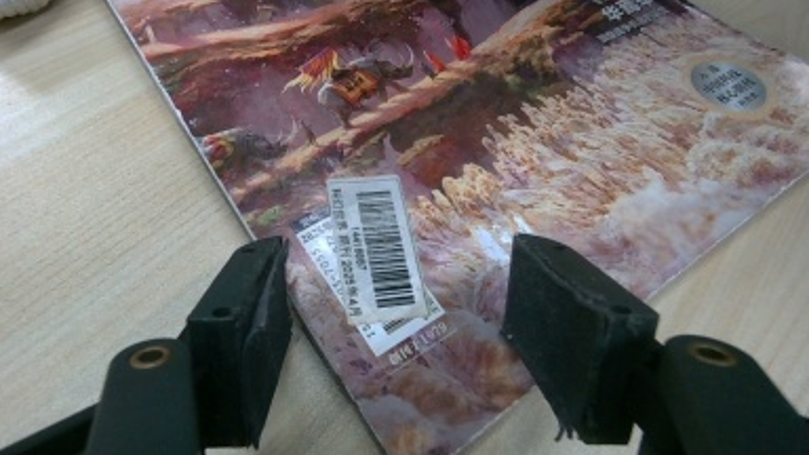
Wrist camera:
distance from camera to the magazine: 143 millimetres.
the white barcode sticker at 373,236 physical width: 19 millimetres.
